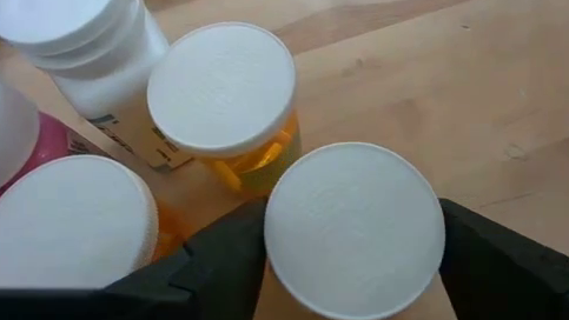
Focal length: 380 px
Tell me by how much point (385, 117) is farther from the camera than point (2, 265).
A) 21 centimetres B) 7 centimetres C) 37 centimetres D) 12 centimetres

B)

Tell me by how much point (283, 254) is farther from the camera than point (93, 300).
A) 5 centimetres B) 2 centimetres C) 12 centimetres

A)

Tell me by how much point (528, 188) is farther from the camera than point (321, 155).
A) 5 centimetres B) 9 centimetres C) 3 centimetres

A)

Is point (108, 146) less than 7 centimetres away from where the picture was taken?
A) No B) Yes

A)

